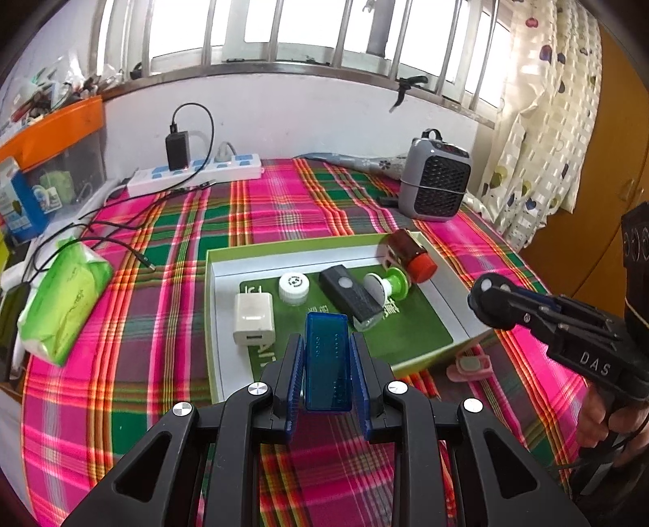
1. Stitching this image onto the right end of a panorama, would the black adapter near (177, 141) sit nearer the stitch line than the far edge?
Yes.
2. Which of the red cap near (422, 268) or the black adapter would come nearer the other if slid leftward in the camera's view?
The red cap.
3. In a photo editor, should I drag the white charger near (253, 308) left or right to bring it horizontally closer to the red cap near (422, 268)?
Right.
